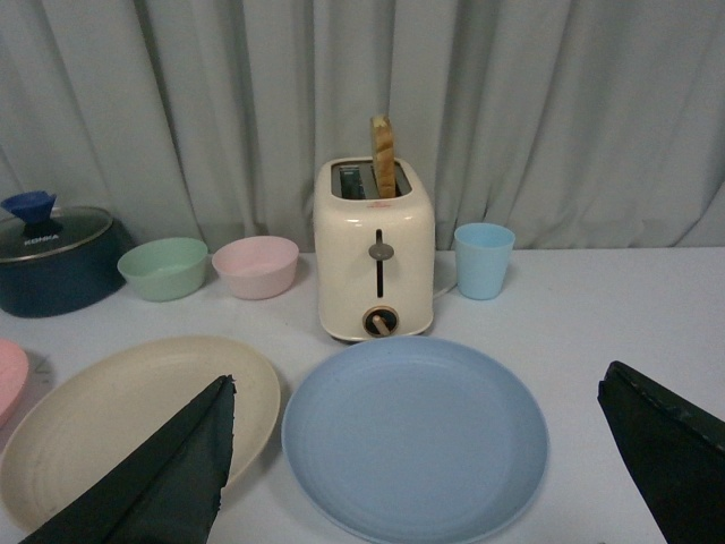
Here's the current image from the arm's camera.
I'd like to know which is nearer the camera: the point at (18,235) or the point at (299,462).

The point at (299,462)

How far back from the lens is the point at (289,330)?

557 mm

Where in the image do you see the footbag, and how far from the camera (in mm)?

No footbag in view

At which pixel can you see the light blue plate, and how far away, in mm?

(414,436), 401 mm

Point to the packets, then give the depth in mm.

Not in this picture

